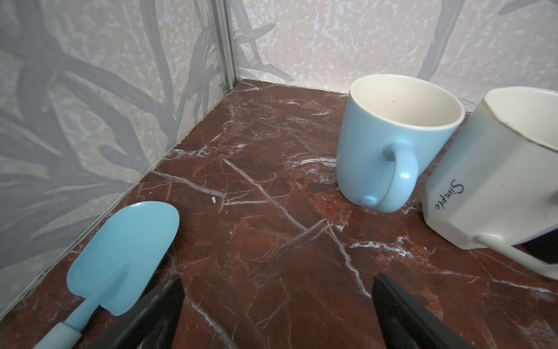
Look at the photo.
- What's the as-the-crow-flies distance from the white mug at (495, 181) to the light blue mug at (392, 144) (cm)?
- 6.4 centimeters
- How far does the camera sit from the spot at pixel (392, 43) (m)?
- 0.344 meters
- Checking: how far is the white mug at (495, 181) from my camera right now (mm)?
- 124 millimeters
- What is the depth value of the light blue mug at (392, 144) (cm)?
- 13.6 centimeters
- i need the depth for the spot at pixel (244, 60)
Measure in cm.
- 44.1 centimeters
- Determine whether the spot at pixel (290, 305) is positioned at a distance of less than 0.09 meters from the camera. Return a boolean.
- false
